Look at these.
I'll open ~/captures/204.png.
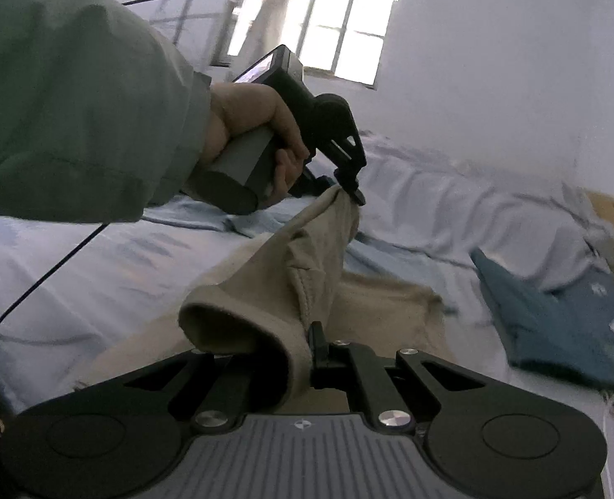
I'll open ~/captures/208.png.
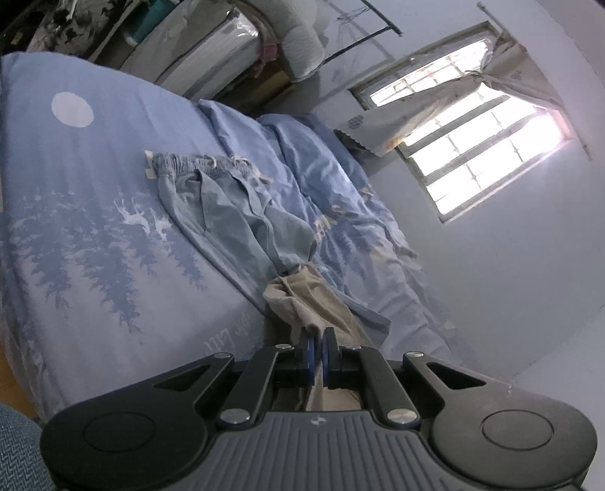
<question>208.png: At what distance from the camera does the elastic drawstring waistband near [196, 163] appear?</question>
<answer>51.8 cm.</answer>
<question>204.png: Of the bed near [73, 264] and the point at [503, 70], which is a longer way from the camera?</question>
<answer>It's the point at [503, 70].</answer>
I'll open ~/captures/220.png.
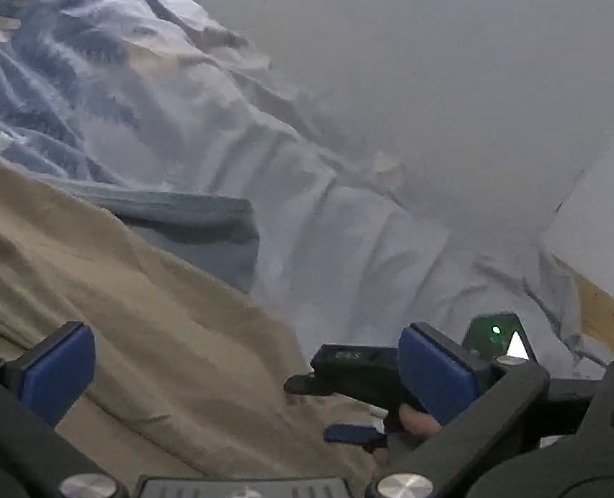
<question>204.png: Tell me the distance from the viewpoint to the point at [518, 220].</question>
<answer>I'd say 80.9 cm.</answer>
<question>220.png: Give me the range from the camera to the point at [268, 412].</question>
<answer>Around 39.7 cm.</answer>
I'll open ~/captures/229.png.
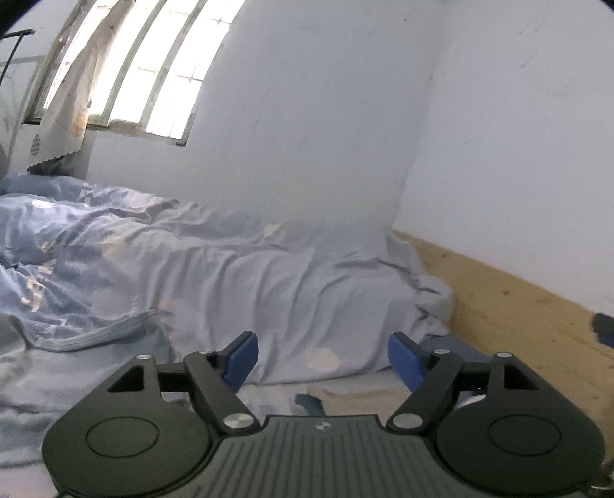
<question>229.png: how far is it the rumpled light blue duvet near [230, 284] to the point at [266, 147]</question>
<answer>approx 69.5 cm</answer>
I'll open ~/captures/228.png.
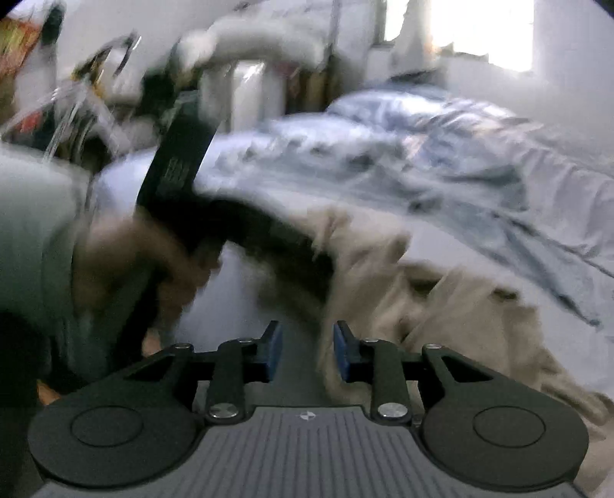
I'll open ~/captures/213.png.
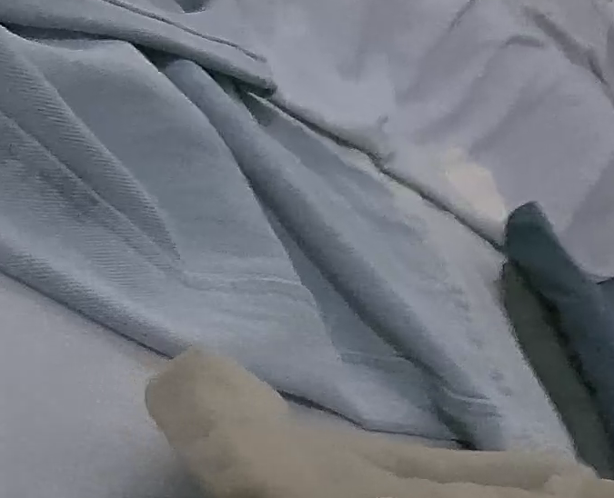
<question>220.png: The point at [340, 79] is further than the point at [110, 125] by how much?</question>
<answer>About 64.1 cm further away.</answer>
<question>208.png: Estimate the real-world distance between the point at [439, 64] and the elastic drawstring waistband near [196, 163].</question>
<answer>Close to 166.7 cm.</answer>
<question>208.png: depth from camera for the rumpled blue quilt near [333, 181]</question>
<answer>The rumpled blue quilt near [333, 181] sits about 109.9 cm away.</answer>
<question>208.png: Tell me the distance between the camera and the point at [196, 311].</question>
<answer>The depth is 35.6 cm.</answer>
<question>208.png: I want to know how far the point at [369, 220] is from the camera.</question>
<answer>The camera is 109.8 cm from the point at [369, 220].</answer>
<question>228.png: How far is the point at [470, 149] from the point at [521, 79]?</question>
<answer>It comes to 68.7 cm.</answer>
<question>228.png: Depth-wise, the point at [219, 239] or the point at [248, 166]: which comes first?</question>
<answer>The point at [219, 239] is closer to the camera.</answer>
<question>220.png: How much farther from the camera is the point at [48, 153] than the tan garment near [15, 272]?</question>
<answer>Depth difference is 25.0 cm.</answer>
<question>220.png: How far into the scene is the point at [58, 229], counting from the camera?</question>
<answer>That's 39.5 cm.</answer>
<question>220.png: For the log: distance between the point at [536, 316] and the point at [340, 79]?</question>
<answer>Roughly 71.6 cm in a straight line.</answer>
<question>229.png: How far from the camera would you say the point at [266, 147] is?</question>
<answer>It's about 116.7 cm away.</answer>
